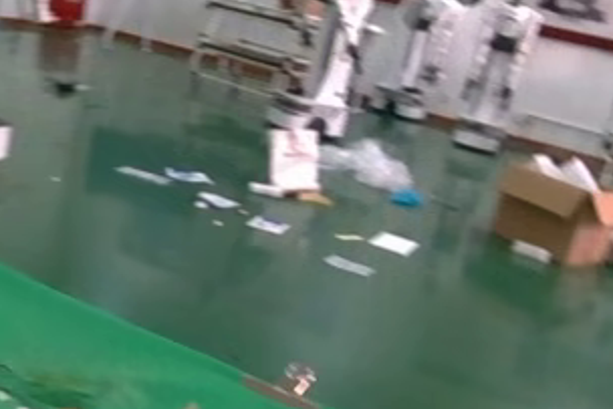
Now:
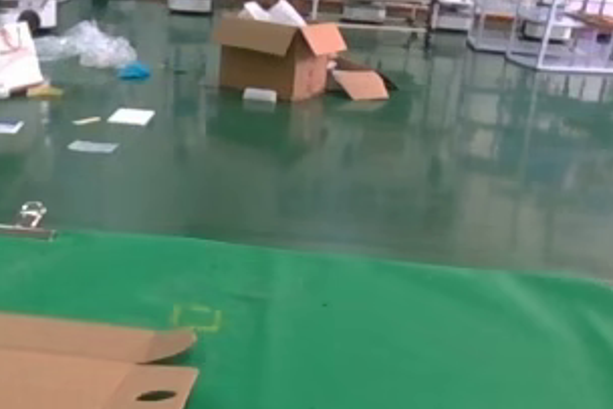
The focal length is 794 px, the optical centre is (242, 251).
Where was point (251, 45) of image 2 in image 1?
[533, 199]
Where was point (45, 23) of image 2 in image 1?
[330, 132]
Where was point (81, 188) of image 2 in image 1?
[327, 304]
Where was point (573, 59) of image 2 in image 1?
out of view
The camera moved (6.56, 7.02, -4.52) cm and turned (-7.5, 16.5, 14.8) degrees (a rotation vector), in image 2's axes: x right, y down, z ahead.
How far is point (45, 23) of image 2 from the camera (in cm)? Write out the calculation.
Match in image 1: (330, 132)
Lens distortion: small
Corrected for the turn = (330, 132) rotated by (7.5, -16.5, -14.8) degrees = (52, 31)
Shift in y = 31 − 23 = 8 px, too small to triangulate
Depth by eye ≈ 488.6 cm
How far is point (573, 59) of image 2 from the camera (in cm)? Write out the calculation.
Match in image 1: out of view, so can't triangulate
Depth by eye ≈ 499.5 cm
